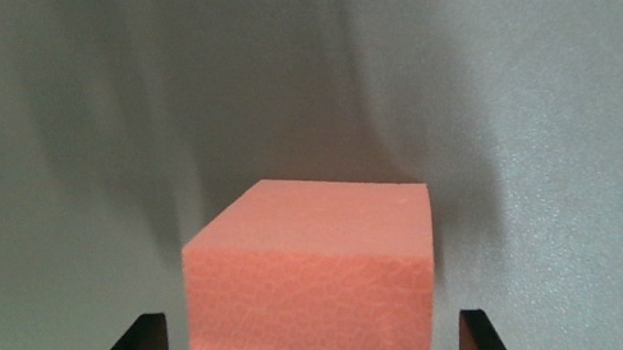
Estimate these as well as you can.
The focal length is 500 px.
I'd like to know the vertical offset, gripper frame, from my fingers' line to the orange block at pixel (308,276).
Up 0.034 meters
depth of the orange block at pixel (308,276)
0.112 meters
